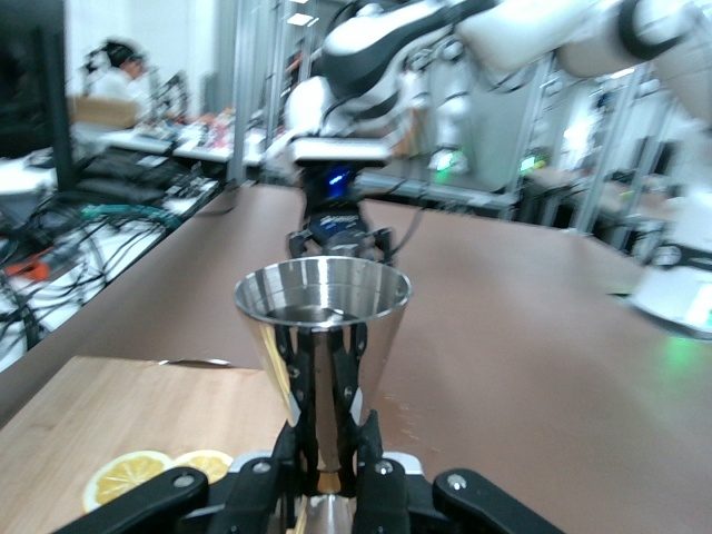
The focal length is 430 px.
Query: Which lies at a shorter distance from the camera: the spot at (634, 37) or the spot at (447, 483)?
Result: the spot at (447, 483)
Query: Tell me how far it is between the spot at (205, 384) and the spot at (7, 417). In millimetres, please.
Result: 158 mm
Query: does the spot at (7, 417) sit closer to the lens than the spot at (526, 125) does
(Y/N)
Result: Y
